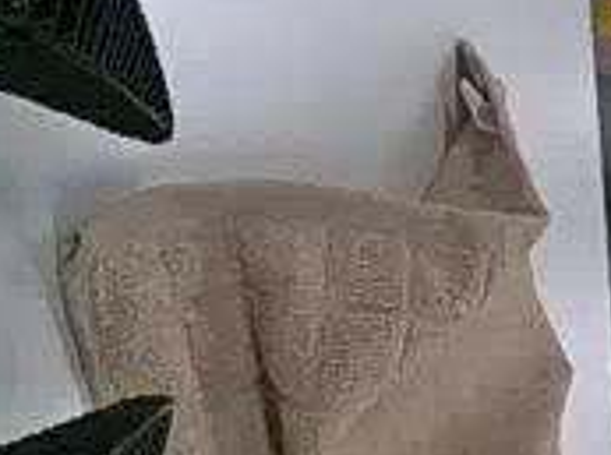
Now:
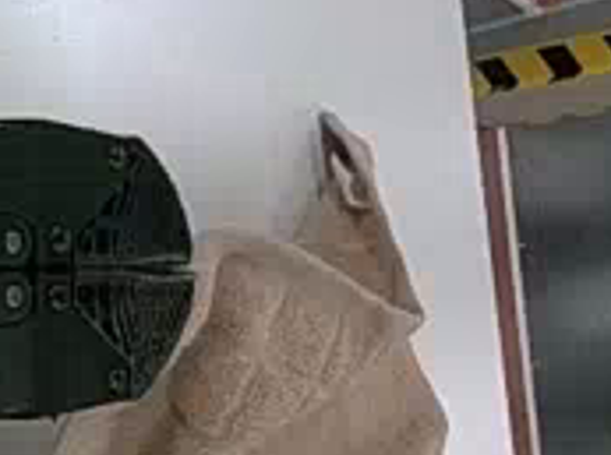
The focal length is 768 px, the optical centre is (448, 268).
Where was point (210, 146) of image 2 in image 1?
[367, 65]
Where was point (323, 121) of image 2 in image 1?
[459, 48]
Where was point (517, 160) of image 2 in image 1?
hidden
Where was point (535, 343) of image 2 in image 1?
hidden
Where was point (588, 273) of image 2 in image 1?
out of view
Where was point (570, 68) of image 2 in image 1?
out of view
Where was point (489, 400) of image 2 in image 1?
[599, 344]
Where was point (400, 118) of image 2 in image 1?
[531, 48]
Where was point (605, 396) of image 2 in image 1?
out of view
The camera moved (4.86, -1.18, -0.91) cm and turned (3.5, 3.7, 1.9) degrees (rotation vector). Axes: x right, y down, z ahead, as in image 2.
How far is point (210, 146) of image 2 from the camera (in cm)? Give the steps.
Same point in image 1: (367, 65)
Lens distortion: small
Without the rotation = (367, 65) rotated by (-3.5, -3.7, -1.9) degrees = (312, 116)
Parallax in x = 312 − 210 = 102 px
Pixels from centre = 312 − 448 = -136 px
Depth = (focal length × move right − pixels from centre × move ahead) / parallax = (768 × 4.86 − (-136) × (-0.91)) / 102 = (3732.48 − 123.76) / 102 = 3608.72 / 102 = 35.4 cm
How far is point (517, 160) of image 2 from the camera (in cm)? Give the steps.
Same point in image 1: hidden, so can't triangulate
Depth by eye ≈ 344.3 cm
